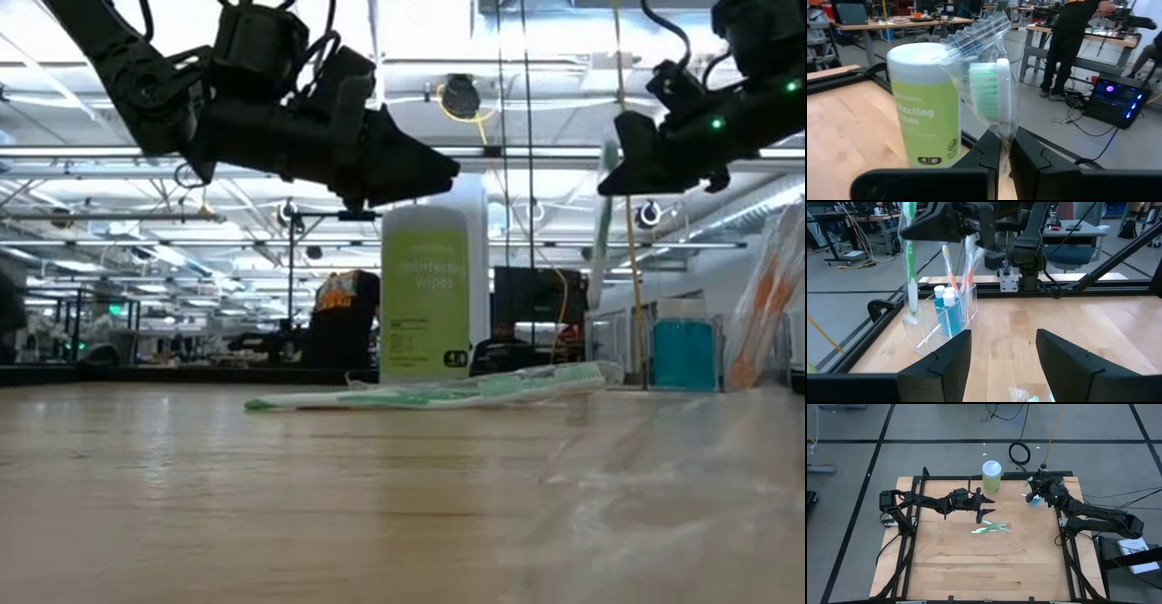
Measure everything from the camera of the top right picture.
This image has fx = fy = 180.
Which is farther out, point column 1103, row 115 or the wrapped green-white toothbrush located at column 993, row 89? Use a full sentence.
Between the wrapped green-white toothbrush located at column 993, row 89 and point column 1103, row 115, the one that lies farther from the camera is point column 1103, row 115.
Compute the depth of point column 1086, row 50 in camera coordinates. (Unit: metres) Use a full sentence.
The camera sees point column 1086, row 50 at a depth of 2.33 metres.
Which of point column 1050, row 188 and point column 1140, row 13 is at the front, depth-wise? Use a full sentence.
In the comparison between point column 1050, row 188 and point column 1140, row 13, the closer to the camera is point column 1050, row 188.
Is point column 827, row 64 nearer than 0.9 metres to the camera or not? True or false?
False.
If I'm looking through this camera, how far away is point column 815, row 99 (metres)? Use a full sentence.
From the lens, point column 815, row 99 is about 0.50 metres away.
